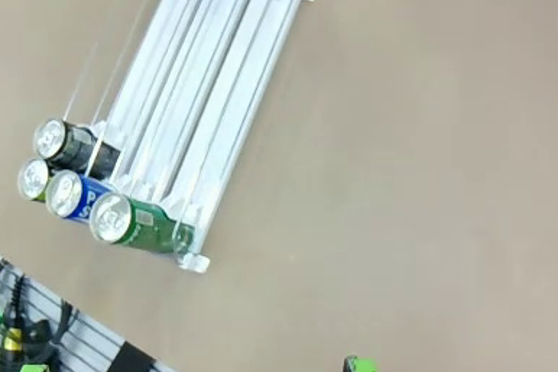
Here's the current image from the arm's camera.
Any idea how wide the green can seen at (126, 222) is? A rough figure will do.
5 cm.
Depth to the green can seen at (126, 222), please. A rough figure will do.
51 cm.
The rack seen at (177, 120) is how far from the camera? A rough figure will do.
67 cm.
